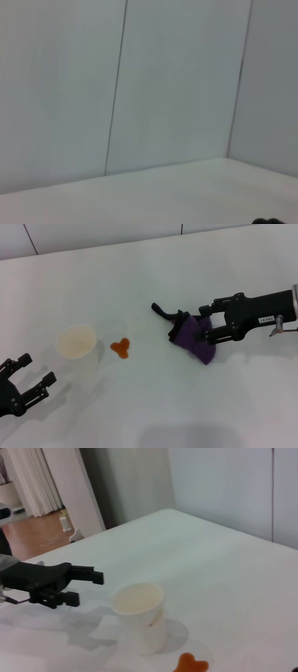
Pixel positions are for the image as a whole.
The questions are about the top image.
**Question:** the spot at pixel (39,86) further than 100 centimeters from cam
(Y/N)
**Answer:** N

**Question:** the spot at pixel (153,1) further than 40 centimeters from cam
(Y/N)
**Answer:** Y

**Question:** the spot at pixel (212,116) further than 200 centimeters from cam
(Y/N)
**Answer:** N

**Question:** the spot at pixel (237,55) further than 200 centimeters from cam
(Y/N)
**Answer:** N

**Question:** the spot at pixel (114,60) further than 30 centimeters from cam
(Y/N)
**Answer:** Y

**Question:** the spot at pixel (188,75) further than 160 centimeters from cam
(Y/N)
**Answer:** N

